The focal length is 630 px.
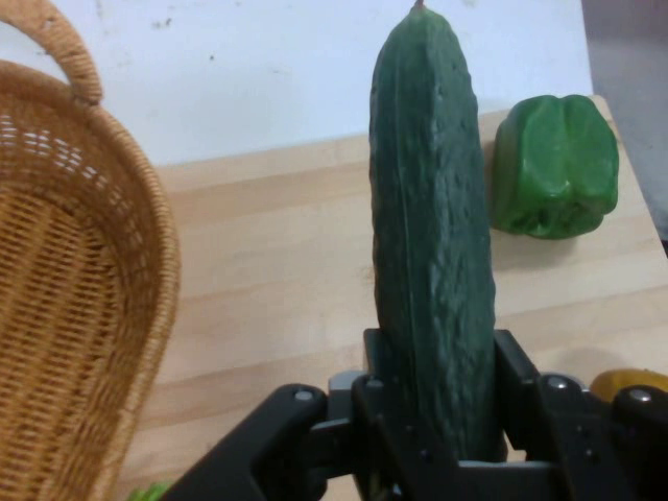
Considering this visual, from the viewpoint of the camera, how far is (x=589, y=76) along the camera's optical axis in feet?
1.526

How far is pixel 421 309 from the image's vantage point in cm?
15.4

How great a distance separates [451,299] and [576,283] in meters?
0.281

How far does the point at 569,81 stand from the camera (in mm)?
461

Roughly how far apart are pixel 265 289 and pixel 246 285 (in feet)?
0.039

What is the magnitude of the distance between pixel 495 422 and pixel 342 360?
23.1 cm

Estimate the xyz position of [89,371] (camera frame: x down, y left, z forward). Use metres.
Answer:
(0.069, 0.140, 0.363)

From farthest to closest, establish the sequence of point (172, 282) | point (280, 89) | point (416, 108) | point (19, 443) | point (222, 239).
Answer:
point (280, 89)
point (222, 239)
point (19, 443)
point (172, 282)
point (416, 108)

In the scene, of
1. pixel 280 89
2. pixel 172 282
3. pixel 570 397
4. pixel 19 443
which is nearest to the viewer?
pixel 570 397

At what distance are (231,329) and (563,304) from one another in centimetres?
20.7

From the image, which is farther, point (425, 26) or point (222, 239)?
point (222, 239)

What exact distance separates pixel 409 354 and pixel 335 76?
1.088ft

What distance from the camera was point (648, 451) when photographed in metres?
0.128

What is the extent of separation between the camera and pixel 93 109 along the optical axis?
1.105ft

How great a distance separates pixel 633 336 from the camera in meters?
0.395

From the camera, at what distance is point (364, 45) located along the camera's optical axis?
45.9 cm

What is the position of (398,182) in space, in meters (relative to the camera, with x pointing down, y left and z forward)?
(-0.018, -0.016, 0.163)

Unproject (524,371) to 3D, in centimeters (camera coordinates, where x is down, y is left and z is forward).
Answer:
(2.8, -4.4, 14.7)

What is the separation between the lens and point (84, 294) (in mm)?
376

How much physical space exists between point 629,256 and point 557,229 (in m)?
0.064

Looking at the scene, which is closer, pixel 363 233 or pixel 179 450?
pixel 179 450

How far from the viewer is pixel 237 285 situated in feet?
1.287

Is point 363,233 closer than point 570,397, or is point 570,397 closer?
point 570,397
